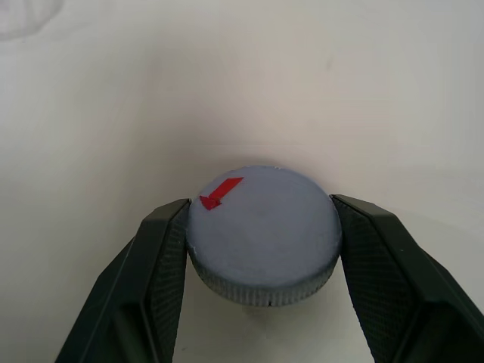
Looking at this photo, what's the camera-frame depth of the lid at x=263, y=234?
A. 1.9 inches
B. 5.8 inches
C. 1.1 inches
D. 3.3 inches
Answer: D
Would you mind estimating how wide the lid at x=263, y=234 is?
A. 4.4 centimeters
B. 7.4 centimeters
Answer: A
